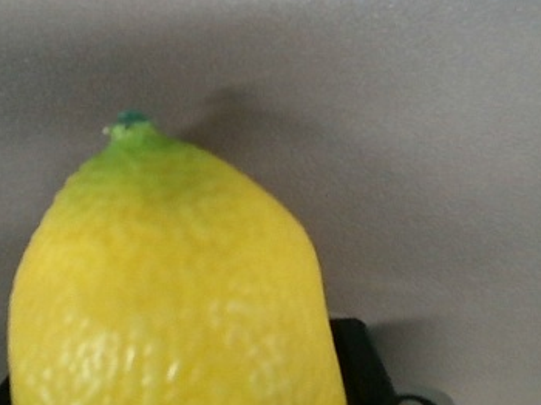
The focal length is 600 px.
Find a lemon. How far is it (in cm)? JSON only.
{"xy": [173, 360], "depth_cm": 8.9}
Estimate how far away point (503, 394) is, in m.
0.15
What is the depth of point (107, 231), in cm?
9.7
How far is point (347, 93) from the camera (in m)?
0.13
